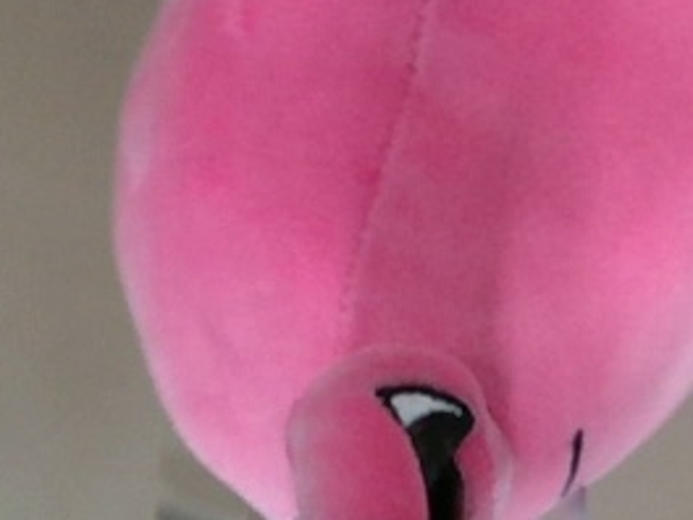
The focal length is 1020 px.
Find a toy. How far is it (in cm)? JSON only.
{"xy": [458, 145], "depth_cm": 16.4}
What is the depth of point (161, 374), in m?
0.185
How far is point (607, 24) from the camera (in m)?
0.173
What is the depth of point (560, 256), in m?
0.166
